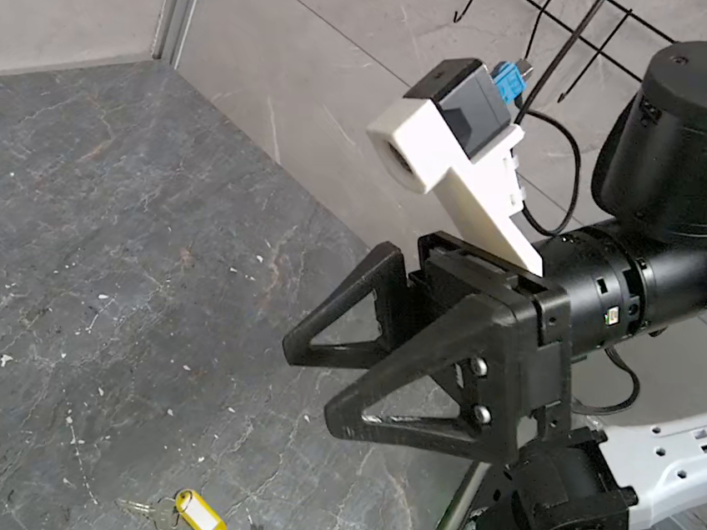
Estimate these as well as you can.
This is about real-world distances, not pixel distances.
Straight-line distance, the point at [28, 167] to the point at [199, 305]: 0.242 metres.
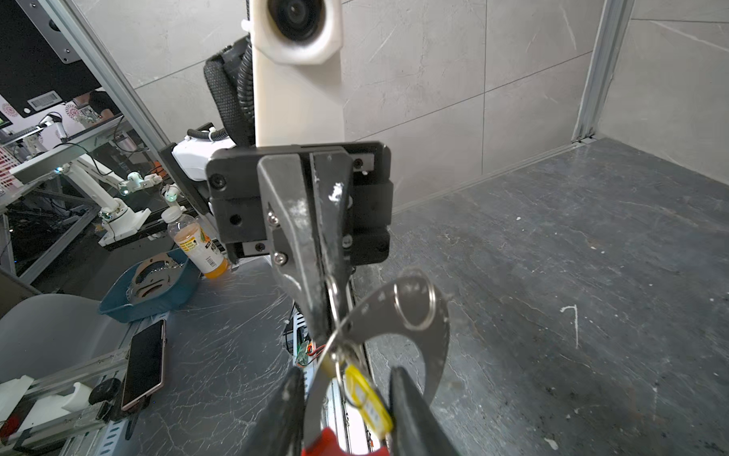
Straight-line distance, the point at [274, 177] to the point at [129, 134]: 0.862 metres.
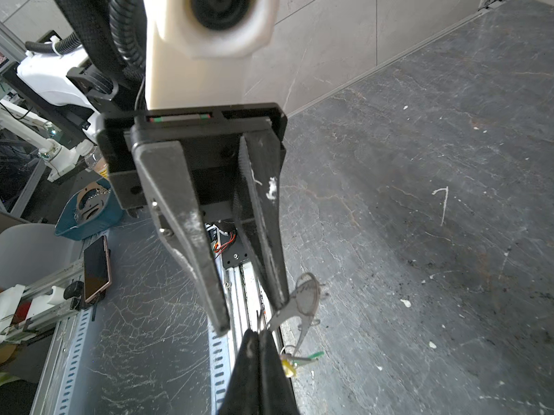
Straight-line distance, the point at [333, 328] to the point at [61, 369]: 0.612 metres.
